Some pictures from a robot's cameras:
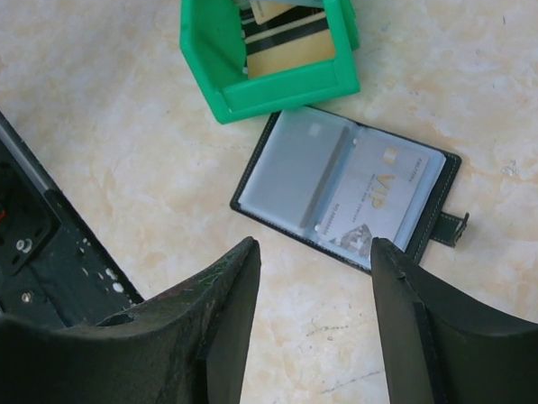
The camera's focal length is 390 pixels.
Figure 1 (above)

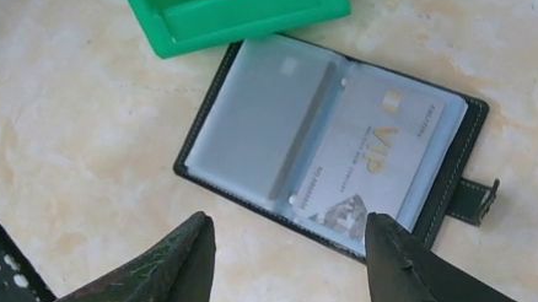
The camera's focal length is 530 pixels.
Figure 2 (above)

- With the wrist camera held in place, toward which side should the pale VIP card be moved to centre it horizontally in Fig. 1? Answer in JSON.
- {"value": "left"}
